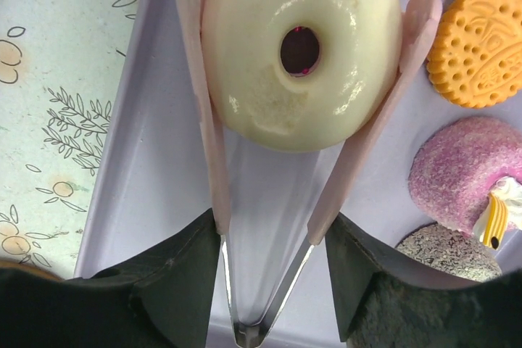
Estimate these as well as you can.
> If the robot grabbed the cream doughnut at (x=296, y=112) when it meant to grab the orange biscuit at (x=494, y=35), did it err to the left or right?
left
> If the cream doughnut were packed so it is in the same image column as the orange biscuit, would that mean pushing it right?
yes
> If y grows downward from the top of the photo, does the cream doughnut have a smaller y than the orange biscuit?
no
> Going from the bottom of the image toward the top, which do you get to later: the orange biscuit or the cream doughnut?
the orange biscuit
> If the arm reached for the image centre instead of the tray at (x=151, y=196), which way would it be off from the tray at (x=151, y=196), left or right?
right
